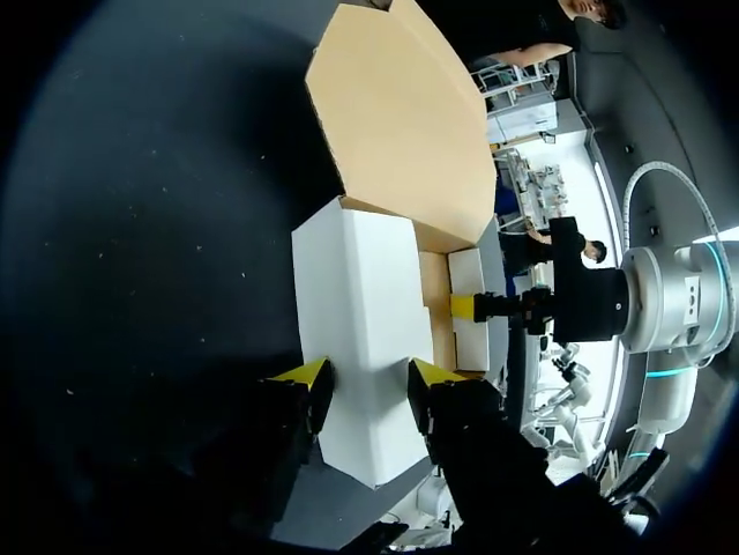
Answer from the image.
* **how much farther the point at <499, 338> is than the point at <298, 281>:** 0.340 meters
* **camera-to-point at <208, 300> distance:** 0.086 meters
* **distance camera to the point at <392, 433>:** 0.098 meters
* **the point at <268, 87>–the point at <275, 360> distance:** 0.165 meters
